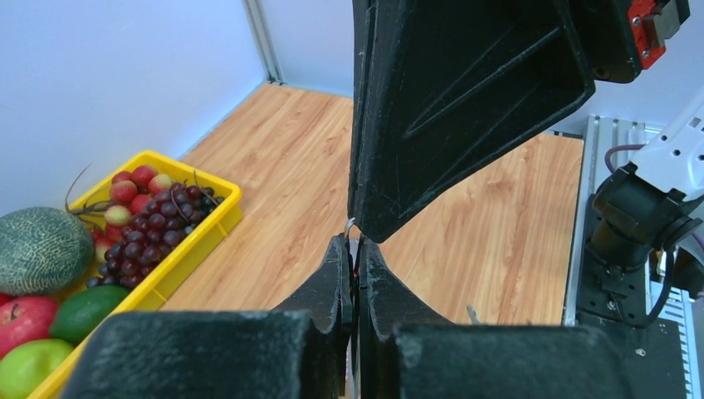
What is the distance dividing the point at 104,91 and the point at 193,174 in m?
0.195

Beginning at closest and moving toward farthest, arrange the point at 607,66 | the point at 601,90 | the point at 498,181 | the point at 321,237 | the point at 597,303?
the point at 607,66, the point at 597,303, the point at 321,237, the point at 498,181, the point at 601,90

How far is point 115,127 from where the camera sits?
61.0cm

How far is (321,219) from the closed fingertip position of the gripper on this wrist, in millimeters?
432

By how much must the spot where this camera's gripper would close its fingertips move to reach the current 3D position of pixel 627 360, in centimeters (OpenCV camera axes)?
(29.6, 15.5, 23.9)

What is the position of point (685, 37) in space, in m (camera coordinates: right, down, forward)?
(0.492, -0.248, 0.535)

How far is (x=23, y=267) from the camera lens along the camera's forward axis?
439 millimetres

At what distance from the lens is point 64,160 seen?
55.4 cm

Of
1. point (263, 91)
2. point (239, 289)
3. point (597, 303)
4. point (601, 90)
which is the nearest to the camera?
point (597, 303)

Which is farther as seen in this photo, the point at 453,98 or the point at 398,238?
the point at 398,238

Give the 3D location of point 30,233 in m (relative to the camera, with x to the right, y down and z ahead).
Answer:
(-0.414, 0.038, 0.448)

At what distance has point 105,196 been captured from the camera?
0.601 meters

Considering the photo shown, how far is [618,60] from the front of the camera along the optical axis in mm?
90

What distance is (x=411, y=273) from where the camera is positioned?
496 millimetres

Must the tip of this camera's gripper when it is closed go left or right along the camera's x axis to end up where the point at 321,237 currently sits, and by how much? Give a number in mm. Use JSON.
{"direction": "left", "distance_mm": 55}

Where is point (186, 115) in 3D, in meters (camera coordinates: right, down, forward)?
(-0.353, -0.178, 0.732)

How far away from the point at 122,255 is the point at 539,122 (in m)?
0.560

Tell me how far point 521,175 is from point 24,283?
72.0 centimetres

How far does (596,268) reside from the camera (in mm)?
460

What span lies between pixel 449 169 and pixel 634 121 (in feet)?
2.396

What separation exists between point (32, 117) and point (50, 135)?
3.1 centimetres

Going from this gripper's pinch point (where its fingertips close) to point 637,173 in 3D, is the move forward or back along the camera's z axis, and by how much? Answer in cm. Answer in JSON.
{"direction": "forward", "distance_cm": 22.4}

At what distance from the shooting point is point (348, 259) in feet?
0.383

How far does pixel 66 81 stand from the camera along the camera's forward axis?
0.529 metres

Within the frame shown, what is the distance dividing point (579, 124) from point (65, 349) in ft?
2.887

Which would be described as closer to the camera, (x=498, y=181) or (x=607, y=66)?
(x=607, y=66)

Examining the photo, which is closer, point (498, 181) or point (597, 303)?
point (597, 303)
